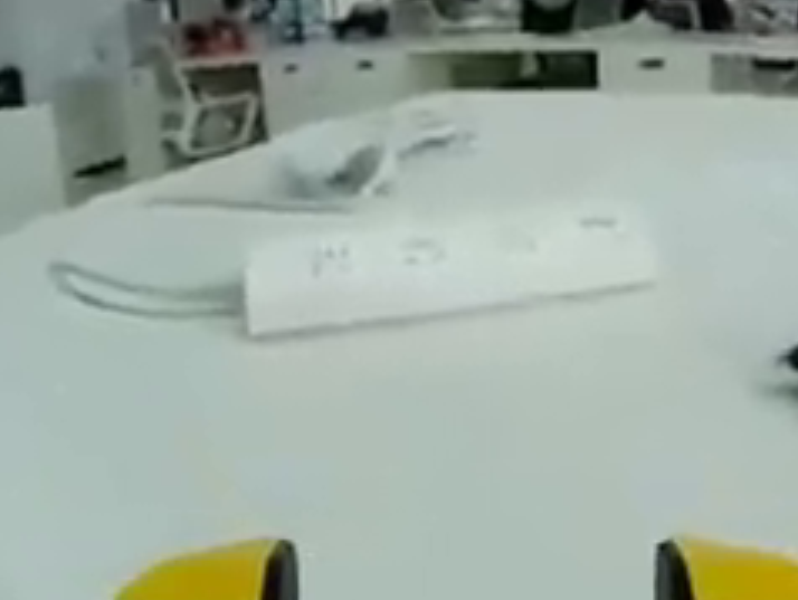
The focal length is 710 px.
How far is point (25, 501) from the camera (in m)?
0.198
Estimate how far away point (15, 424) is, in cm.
24.5
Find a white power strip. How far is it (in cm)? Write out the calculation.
Location: (397, 269)
Opposite edges: (245, 289), (652, 242)
Span in the image = sqrt((652 - 245)**2 + (289 - 242)**2) = 410 px
Real span ~ 19.8 cm
Distance from the camera = focal length * real span / span in the image = 710 * 19.8 / 410 = 34.3 cm
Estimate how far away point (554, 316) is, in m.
0.329
